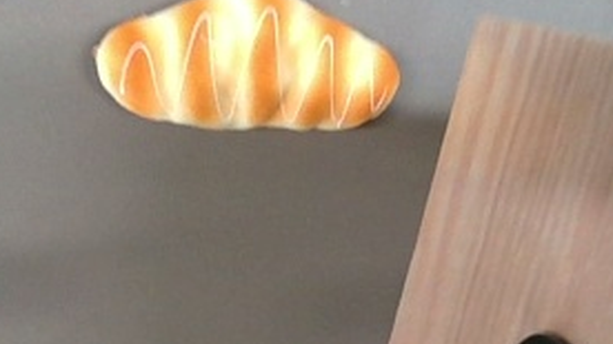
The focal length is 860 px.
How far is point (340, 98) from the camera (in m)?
0.38
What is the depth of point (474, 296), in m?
0.22
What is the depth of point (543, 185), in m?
0.19
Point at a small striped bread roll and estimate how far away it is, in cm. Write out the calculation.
Position in the image: (229, 58)
Edge pixels: (96, 53), (394, 60)
Size in pixels = sqrt((394 - 96)^2 + (60 - 53)^2) = 298 px
True size ≈ 13.1 cm
Depth = focal length * true size / size in pixels = 860 * 13.1 / 298 = 37.8 cm
